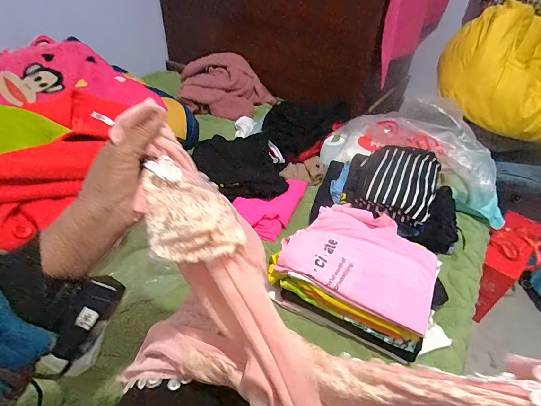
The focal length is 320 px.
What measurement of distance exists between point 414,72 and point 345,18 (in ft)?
3.079

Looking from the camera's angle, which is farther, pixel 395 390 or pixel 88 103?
pixel 88 103

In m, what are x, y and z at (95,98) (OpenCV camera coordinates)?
(-0.448, -0.268, 0.815)

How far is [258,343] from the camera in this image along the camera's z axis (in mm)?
315

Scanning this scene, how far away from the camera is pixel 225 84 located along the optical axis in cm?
122.8

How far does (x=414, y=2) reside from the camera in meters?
1.002

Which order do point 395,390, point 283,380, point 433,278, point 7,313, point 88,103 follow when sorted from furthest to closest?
1. point 88,103
2. point 433,278
3. point 283,380
4. point 395,390
5. point 7,313

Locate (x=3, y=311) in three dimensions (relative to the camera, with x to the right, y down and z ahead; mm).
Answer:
(-199, 81, 238)

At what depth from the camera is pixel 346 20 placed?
3.287 ft

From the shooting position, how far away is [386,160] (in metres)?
0.743

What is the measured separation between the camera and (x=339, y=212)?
0.715 meters

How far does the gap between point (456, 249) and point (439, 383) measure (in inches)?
22.88

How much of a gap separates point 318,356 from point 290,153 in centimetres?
73.2

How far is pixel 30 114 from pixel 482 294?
1.357 m

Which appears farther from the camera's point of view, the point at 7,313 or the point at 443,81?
the point at 443,81

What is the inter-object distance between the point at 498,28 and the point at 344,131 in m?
0.530

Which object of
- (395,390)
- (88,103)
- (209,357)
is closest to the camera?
(395,390)

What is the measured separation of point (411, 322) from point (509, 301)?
1.045m

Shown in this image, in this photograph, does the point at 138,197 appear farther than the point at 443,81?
No

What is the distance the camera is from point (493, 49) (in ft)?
3.139

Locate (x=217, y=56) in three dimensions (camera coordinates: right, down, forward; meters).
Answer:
(-0.212, -0.582, 1.268)

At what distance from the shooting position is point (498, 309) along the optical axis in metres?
1.294

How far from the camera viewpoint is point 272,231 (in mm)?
801
